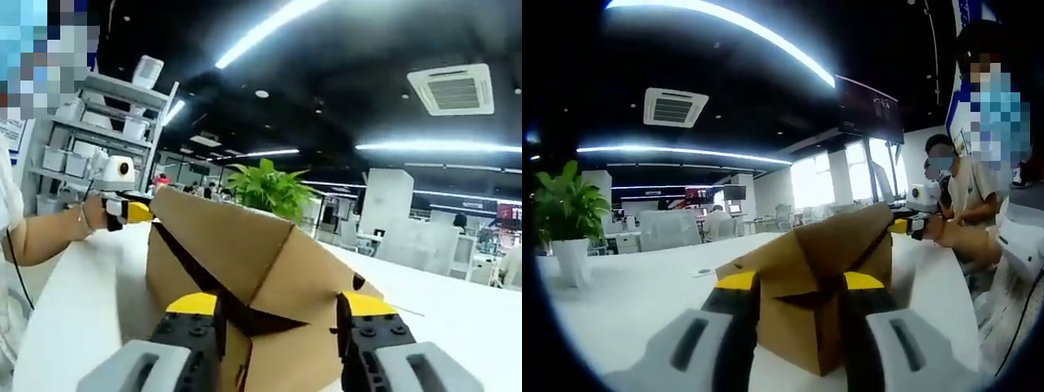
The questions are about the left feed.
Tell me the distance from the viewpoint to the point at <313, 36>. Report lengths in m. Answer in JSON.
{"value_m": 1.943}

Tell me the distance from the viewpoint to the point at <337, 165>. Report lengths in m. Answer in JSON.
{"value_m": 5.443}

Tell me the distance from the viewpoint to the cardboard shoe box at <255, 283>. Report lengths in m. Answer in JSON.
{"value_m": 0.092}

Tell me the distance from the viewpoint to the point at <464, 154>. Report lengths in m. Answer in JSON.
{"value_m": 2.904}

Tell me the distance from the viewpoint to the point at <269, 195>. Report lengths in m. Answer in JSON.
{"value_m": 0.872}

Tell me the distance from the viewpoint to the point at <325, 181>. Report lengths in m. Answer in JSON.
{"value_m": 5.287}

